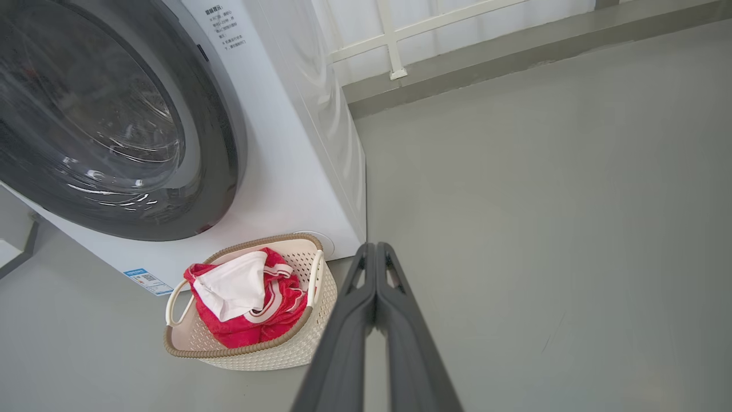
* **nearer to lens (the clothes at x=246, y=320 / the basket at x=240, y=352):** the basket
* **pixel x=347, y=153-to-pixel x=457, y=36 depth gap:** 54.8 centimetres
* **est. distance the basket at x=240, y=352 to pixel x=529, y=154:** 81.1 centimetres
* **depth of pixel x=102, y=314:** 85.1 centimetres
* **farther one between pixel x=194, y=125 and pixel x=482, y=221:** pixel x=482, y=221
